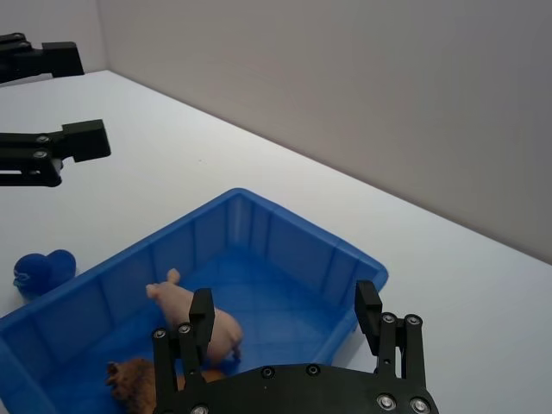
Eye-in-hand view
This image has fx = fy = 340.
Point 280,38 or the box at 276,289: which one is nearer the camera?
The box at 276,289
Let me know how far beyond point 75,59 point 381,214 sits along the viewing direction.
275 millimetres
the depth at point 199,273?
350 millimetres
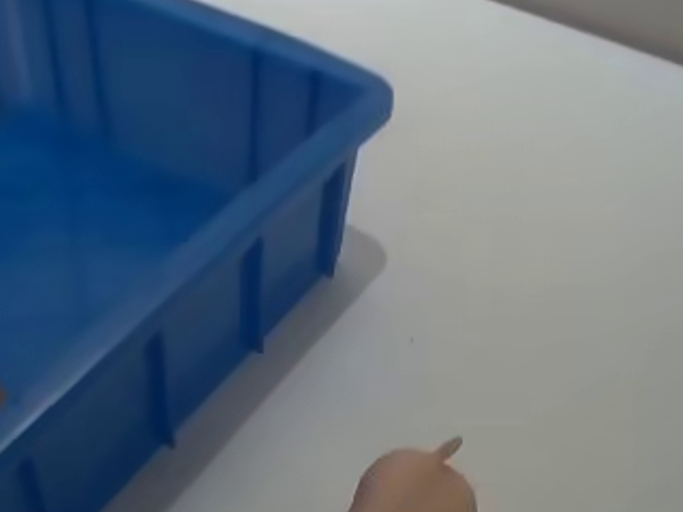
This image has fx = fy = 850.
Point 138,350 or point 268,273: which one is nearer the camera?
Point 138,350
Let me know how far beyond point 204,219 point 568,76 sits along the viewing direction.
127 millimetres
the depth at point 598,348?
303 millimetres
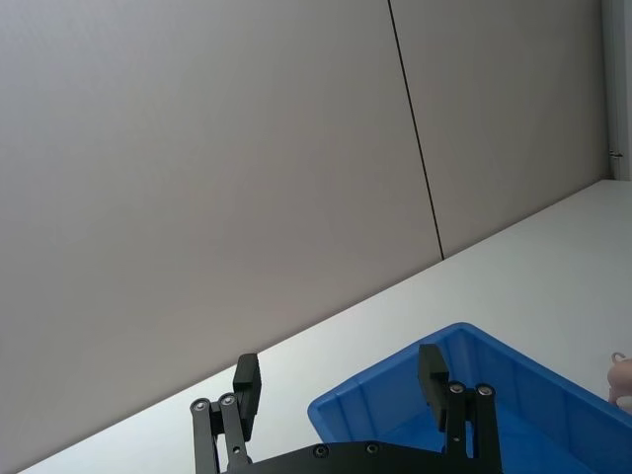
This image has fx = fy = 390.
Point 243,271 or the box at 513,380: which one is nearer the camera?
The box at 513,380
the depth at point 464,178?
675 millimetres
